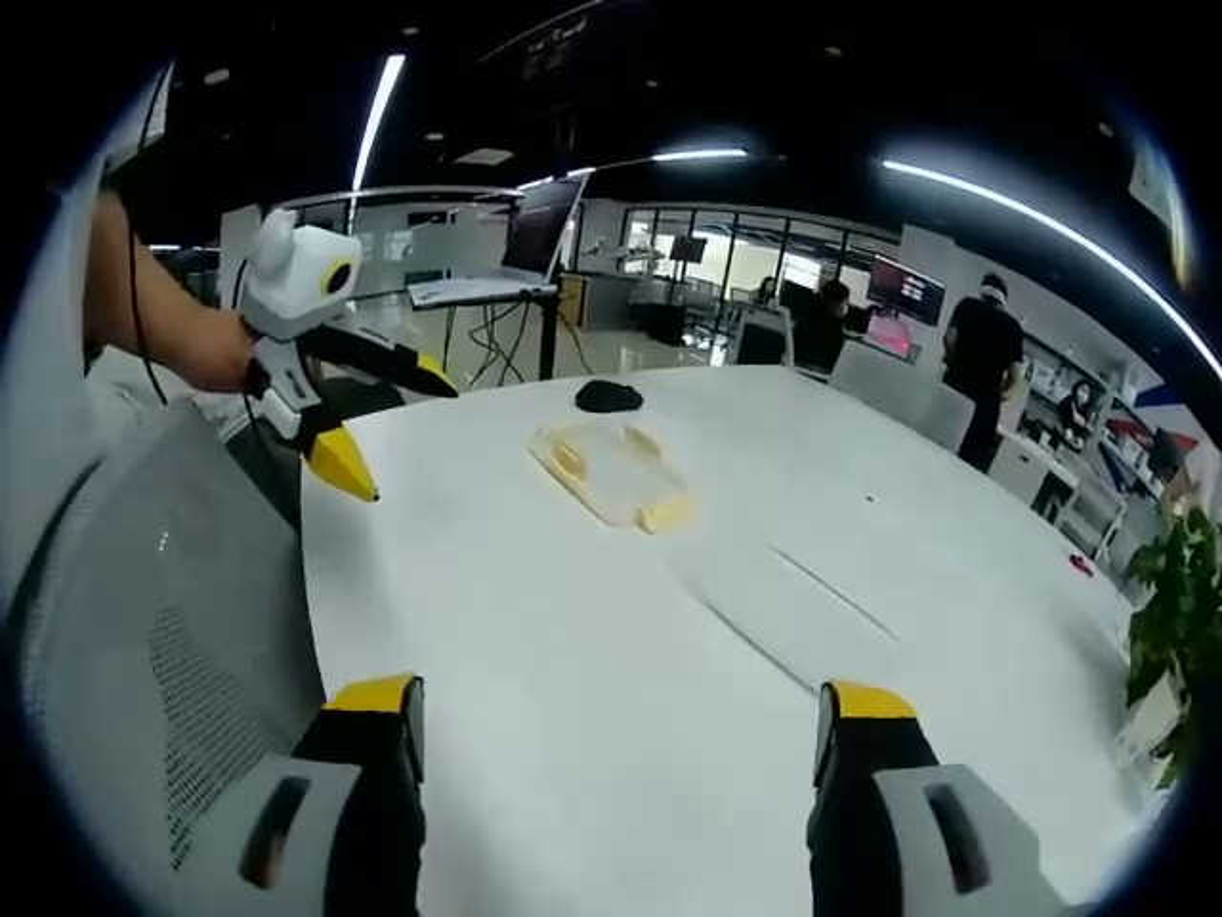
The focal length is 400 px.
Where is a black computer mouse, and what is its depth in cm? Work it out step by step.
Pixel: (600, 396)
Edges: (575, 396), (640, 396)
Span in pixels = 640 - 575 = 65 px
Real span ~ 9.8 cm
Distance = focal length * real span / span in pixels = 400 * 9.8 / 65 = 60.3 cm
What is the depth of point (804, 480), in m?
0.478
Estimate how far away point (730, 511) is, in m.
0.396
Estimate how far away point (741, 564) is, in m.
0.329
